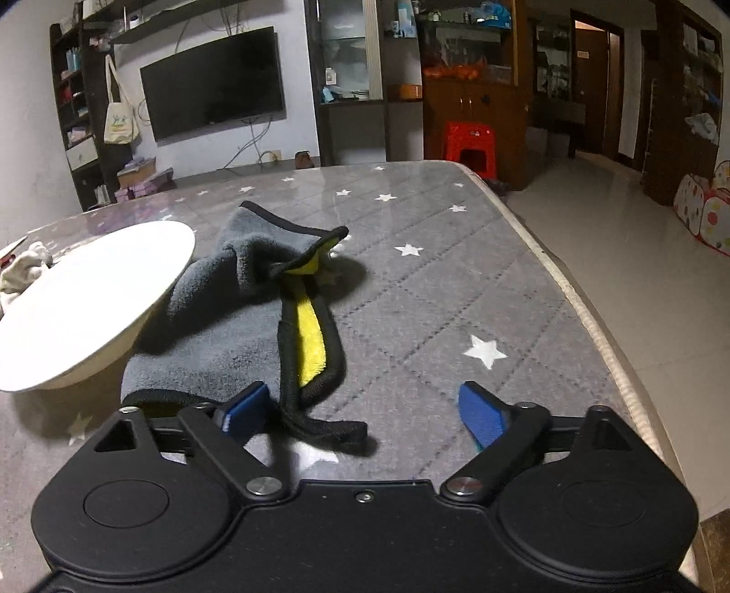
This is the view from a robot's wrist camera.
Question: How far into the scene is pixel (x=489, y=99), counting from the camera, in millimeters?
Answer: Roughly 1942 mm from the viewpoint.

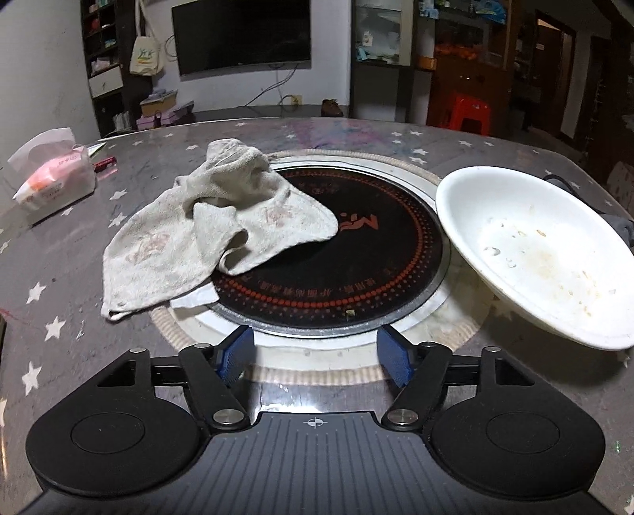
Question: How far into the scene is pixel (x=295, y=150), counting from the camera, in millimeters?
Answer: Roughly 391 mm from the viewpoint.

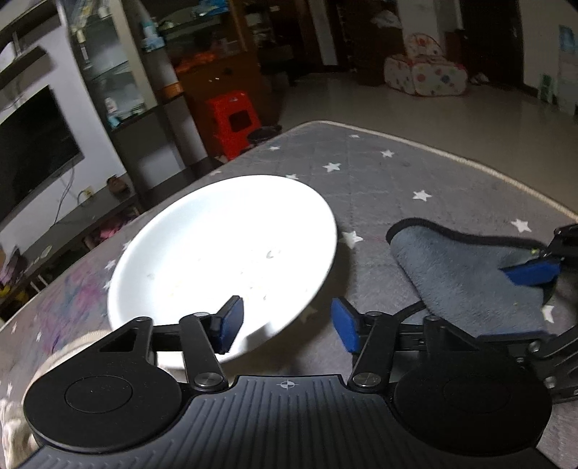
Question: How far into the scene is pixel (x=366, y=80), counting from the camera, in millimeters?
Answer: Roughly 3210 mm from the viewpoint.

